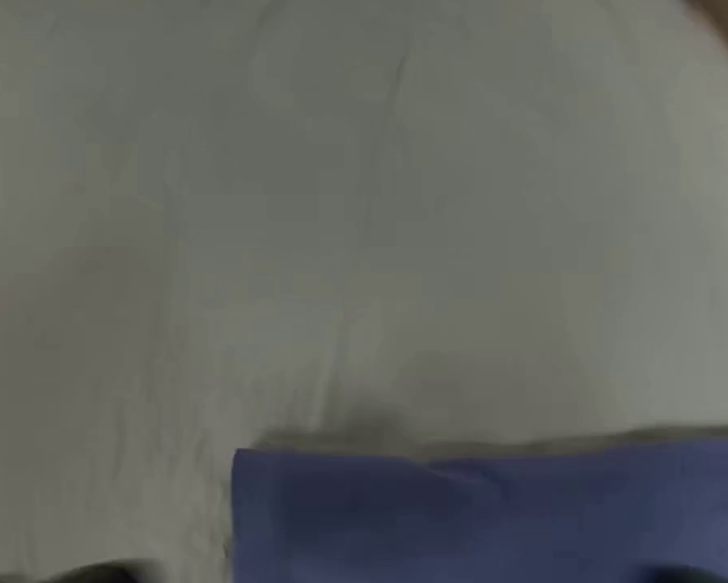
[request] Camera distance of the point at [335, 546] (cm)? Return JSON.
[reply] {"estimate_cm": 13}
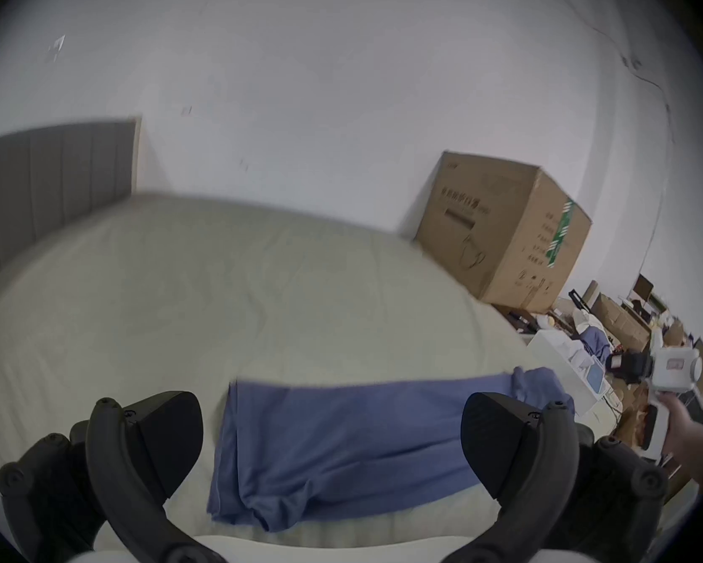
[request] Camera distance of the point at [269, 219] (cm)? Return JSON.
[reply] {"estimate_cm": 86}
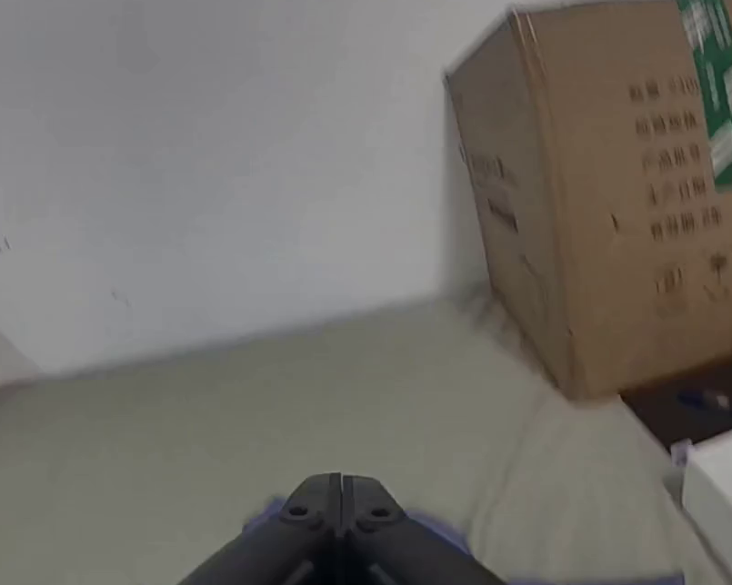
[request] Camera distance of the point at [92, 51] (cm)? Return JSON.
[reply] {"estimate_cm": 108}
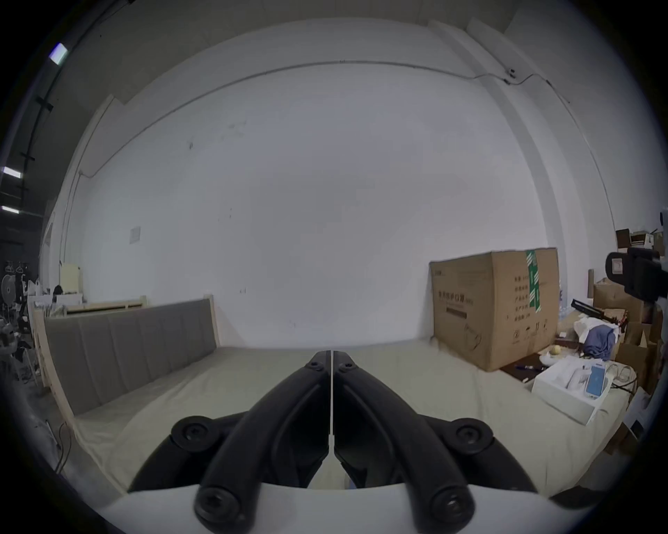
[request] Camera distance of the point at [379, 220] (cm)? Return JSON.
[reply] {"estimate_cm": 123}
